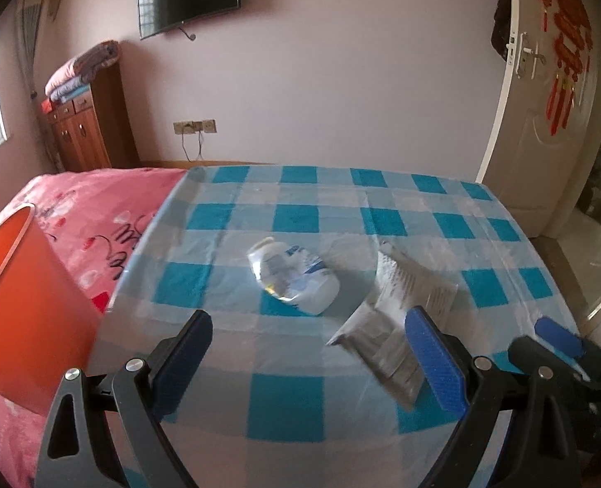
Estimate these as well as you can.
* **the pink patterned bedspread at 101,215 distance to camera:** 0.509m
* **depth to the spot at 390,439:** 0.139m
